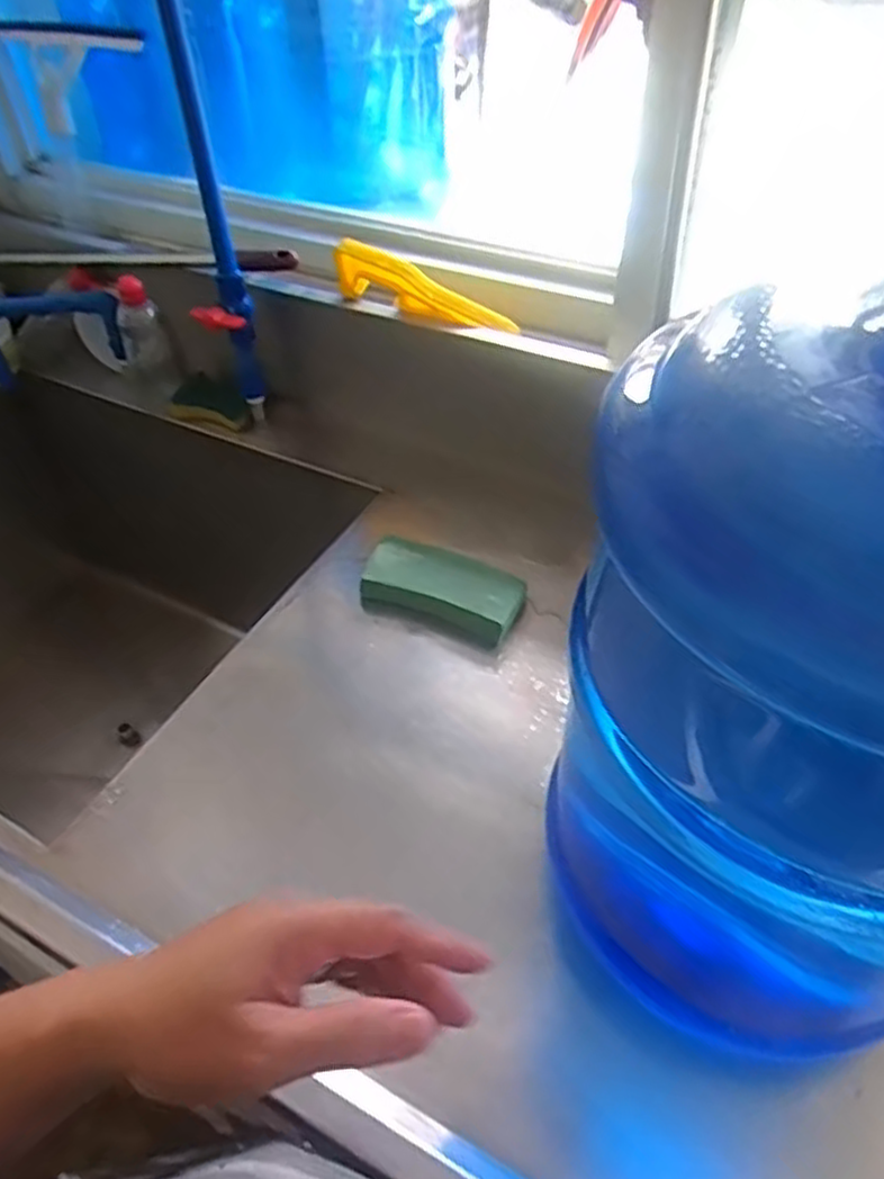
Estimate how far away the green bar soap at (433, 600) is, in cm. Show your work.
Endpoints: (365, 564), (519, 618)
Physical size ≈ 15.1 cm
Size in the image = √((519 − 365)² + (618 − 564)²) = 163 px
Focal length ≈ 800 px
Distance = focal length × physical size ÷ size in the image = 800 × 15.1 ÷ 163 = 74.1 cm
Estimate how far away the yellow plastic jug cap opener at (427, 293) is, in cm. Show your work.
Endpoints: (334, 264), (520, 331)
Physical size ≈ 20.4 cm
Size in the image = √((520 − 334)² + (331 − 264)²) = 198 px
Distance = focal length × physical size ÷ size in the image = 800 × 20.4 ÷ 198 = 82.4 cm
